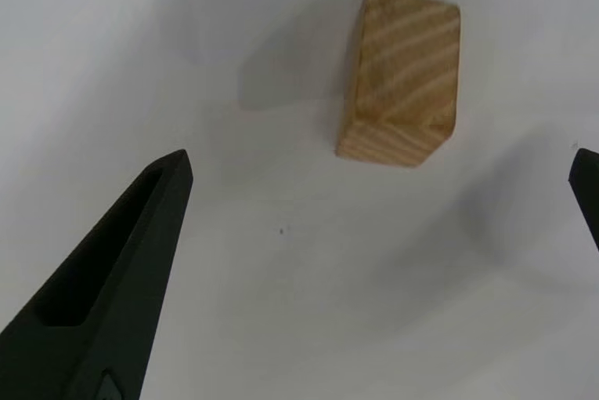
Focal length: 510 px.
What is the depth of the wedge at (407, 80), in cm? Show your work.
True size ≈ 2.7 cm
Endpoints: (349, 72), (458, 87)
Size in pixels = √((458 - 349)² + (87 - 72)²) = 110 px
Depth = focal length · true size / size in pixels = 510 · 2.7 / 110 = 12.5 cm
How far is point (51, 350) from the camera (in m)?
0.069
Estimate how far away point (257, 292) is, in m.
0.180
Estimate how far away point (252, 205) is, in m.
0.161
